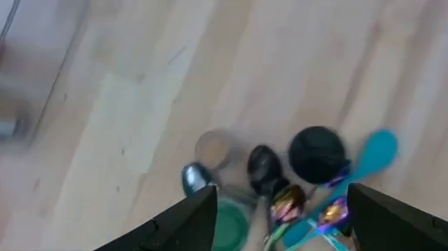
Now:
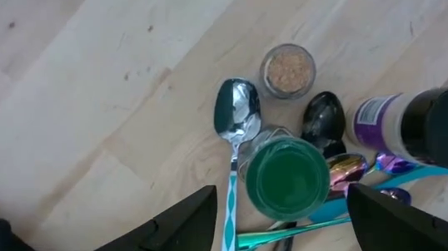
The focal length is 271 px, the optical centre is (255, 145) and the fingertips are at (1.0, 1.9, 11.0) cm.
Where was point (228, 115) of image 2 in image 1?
[191, 192]
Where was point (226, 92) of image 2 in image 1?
[184, 177]
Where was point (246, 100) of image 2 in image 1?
[198, 178]
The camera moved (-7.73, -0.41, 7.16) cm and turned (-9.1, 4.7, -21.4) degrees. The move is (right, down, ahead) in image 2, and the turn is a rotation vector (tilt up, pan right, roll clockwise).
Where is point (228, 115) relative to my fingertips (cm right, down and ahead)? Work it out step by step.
In image 1: (191, 192)
Lens distortion: small
With the camera's turn undone = (191, 192) rotated by (9.1, -4.7, 21.4) degrees = (163, 119)
Disparity in x = 163 − 228 = -65 px
Pixels from centre = 163 − 255 = -92 px
Depth = (focal length × move right − pixels from centre × move ahead) ÷ disparity = (271 × (-7.73) − (-92) × 7.16) ÷ (-65) = (-2094.83 − (-658.72)) ÷ (-65) = -1436.11 ÷ (-65) = 22.1 cm
Right of the camera = (x − centre x) × depth ÷ focal length = (228 − 255) × 22.1 ÷ 271 = -2.2 cm
Down from the camera = (y − centre y) × depth ÷ focal length = (115 − 145) × 22.1 ÷ 271 = -2.4 cm
Offset = (right, down, depth) − fingertips = (-2.2, -2.4, 22.1) − (1.0, 1.9, 11.0) = (-3.2, -4.3, 11.1) cm
Would closing now pinch that exact spot? no
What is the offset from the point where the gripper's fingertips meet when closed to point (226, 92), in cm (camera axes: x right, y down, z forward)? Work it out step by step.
In image 1: (184, 177)
Lens distortion: small
With the camera's turn undone = (184, 177) rotated by (9.1, -4.7, 21.4) degrees = (161, 102)
Disparity in x = 161 − 226 = -65 px
Pixels from centre = 161 − 255 = -94 px
Depth = (focal length × move right − pixels from centre × move ahead) ÷ disparity = (271 × (-7.73) − (-94) × 7.16) ÷ (-65) = (-2094.83 − (-673.04)) ÷ (-65) = -1421.79 ÷ (-65) = 21.9 cm
Right of the camera = (x − centre x) × depth ÷ focal length = (226 − 255) × 21.9 ÷ 271 = -2.3 cm
Down from the camera = (y − centre y) × depth ÷ focal length = (92 − 145) × 21.9 ÷ 271 = -4.3 cm
Offset = (right, down, depth) − fingertips = (-2.3, -4.3, 21.9) − (1.0, 1.9, 11.0) = (-3.3, -6.2, 10.9) cm
Would closing now pinch that exact spot? no
